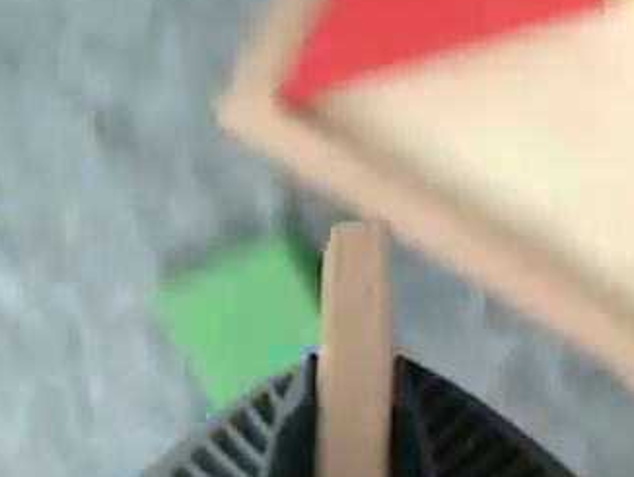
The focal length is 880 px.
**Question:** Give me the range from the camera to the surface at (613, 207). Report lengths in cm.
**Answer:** 17.5 cm

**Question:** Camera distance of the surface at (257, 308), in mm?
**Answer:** 188 mm

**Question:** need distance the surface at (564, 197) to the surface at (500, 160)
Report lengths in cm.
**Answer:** 1.5 cm

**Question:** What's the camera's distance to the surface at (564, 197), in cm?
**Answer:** 17.7 cm

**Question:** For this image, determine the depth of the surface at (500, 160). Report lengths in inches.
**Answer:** 7.0 in

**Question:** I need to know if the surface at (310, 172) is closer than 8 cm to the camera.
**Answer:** No

